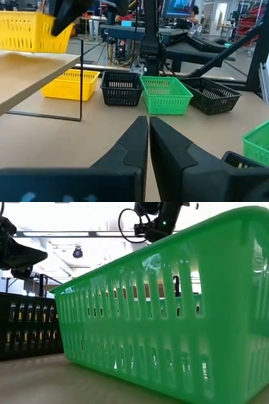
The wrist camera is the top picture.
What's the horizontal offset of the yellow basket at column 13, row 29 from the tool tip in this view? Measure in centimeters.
left by 19.7
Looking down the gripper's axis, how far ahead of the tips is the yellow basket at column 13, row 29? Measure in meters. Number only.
0.244
